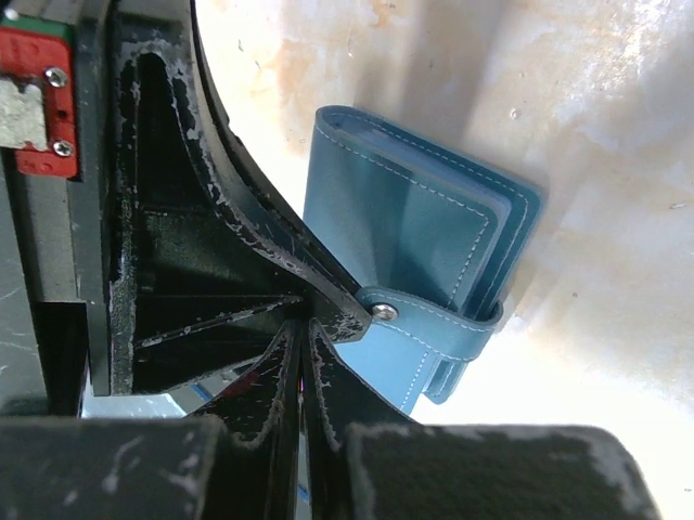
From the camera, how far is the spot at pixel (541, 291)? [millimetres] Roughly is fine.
152 mm
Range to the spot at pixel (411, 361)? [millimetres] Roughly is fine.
175 mm
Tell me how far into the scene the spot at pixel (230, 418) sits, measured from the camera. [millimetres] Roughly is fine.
73 mm
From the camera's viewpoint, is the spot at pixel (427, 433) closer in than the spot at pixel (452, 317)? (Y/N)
Y
